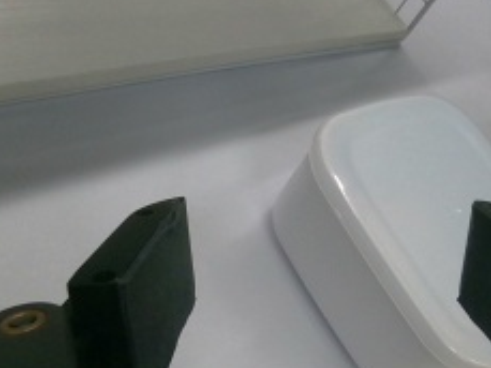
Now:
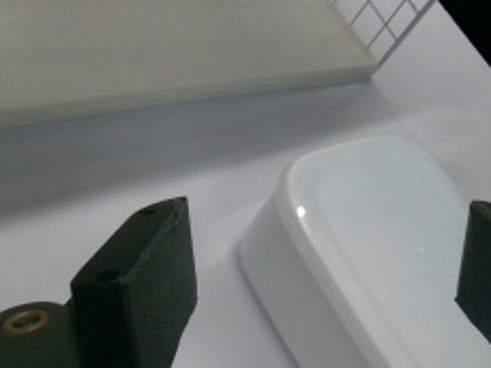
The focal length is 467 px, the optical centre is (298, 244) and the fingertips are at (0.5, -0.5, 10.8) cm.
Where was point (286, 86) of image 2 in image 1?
[313, 54]
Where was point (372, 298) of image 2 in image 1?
[411, 261]
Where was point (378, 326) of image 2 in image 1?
[418, 288]
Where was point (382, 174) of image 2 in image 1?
[418, 134]
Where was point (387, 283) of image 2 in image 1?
[426, 246]
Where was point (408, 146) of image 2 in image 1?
[442, 107]
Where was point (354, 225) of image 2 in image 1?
[391, 189]
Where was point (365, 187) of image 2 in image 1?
[401, 149]
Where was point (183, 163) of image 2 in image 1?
[211, 132]
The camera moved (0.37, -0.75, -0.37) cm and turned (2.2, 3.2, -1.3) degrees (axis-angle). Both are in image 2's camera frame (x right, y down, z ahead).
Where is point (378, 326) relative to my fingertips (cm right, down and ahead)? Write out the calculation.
In image 1: (418, 288)
Lens distortion: small
With the camera's turn undone = (418, 288) rotated by (-2.2, -3.2, 1.3) degrees = (390, 308)
Disparity in y = 308 - 326 = -18 px
Pixels from centre = 308 - 244 = 64 px
Depth = (focal length * move down - pixels from centre * move ahead) / disparity = (467 * (-0.75) - 64 * (-0.37)) / (-18) = (-350.25 - (-23.68)) / (-18) = -326.57 / (-18) = 18.1 cm
Right of the camera = (x - centre x) * depth / focal length = (378 - 298) * 18.1 / 467 = 3.1 cm
Down from the camera = (y - centre y) * depth / focal length = (326 - 244) * 18.1 / 467 = 3.2 cm
From the fingertips = (right, down, depth) - fingertips = (3.1, 3.2, 18.1) - (0.5, -0.5, 10.8) = (2.6, 3.7, 7.3) cm
If I closed now, would that point be between the fingertips? no
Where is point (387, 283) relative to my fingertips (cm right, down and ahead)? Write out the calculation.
In image 1: (426, 246)
Lens distortion: small
With the camera's turn undone = (426, 246) rotated by (-2.2, -3.2, 1.3) degrees = (398, 266)
Disparity in y = 266 - 283 = -17 px
Pixels from centre = 266 - 244 = 22 px
Depth = (focal length * move down - pixels from centre * move ahead) / disparity = (467 * (-0.75) - 22 * (-0.37)) / (-17) = (-350.25 - (-8.14)) / (-17) = -342.11 / (-17) = 20.1 cm
Right of the camera = (x - centre x) * depth / focal length = (387 - 298) * 20.1 / 467 = 3.8 cm
Down from the camera = (y - centre y) * depth / focal length = (283 - 244) * 20.1 / 467 = 1.7 cm
From the fingertips = (right, down, depth) - fingertips = (3.8, 1.7, 20.1) - (0.5, -0.5, 10.8) = (3.3, 2.2, 9.3) cm
If I closed now, would that point be between the fingertips? no
